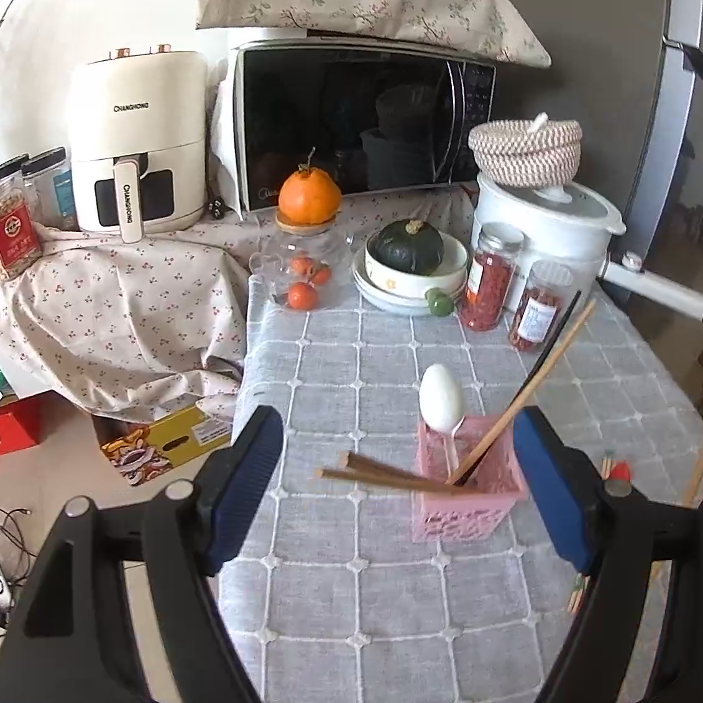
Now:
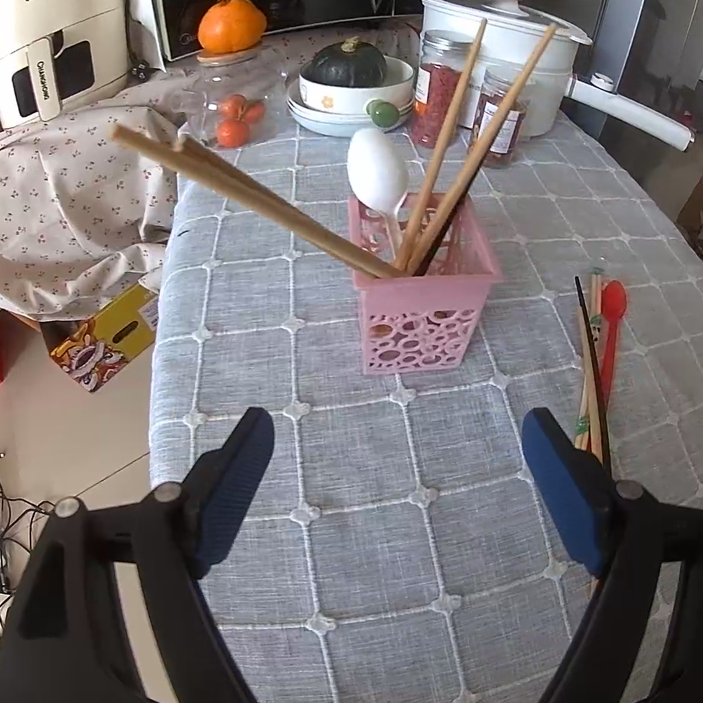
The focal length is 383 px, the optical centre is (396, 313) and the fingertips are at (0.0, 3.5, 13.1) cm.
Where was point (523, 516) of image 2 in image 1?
[523, 648]
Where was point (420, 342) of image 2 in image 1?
[460, 526]
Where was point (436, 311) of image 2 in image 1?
[476, 510]
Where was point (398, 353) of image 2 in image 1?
[442, 531]
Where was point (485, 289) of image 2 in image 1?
[514, 500]
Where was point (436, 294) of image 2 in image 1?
[478, 502]
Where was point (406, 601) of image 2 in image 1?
out of view
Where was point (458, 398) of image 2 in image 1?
[483, 563]
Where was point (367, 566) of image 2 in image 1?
[402, 678]
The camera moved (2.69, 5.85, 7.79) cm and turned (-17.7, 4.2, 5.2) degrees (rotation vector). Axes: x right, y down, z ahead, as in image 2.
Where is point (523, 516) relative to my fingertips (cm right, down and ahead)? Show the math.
In image 1: (523, 648)
Lens distortion: too large to triangulate
Estimated depth ≈ 20.5 cm
Right of the camera ≈ 7.9 cm
Down from the camera ≈ 12.6 cm
From the fingertips = (right, down, depth) − fingertips = (7.9, 12.6, 20.5) − (0.0, 3.5, 13.1) = (7.9, 9.1, 7.4) cm
Is that point where the fingertips would close? no
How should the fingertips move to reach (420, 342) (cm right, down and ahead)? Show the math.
In image 1: (460, 526)
Lens distortion: too large to triangulate
Estimated depth ≈ 23.5 cm
Right of the camera = (x − centre x) × depth ÷ focal length = (420 − 396) × 23.5 ÷ 383 = 1.5 cm
Down from the camera = (y − centre y) × depth ÷ focal length = (342 − 313) × 23.5 ÷ 383 = 1.8 cm
From the fingertips = (right, down, depth) − fingertips = (1.5, 1.8, 23.5) − (0.0, 3.5, 13.1) = (1.5, -1.7, 10.4) cm
Is that point where the fingertips would close? no
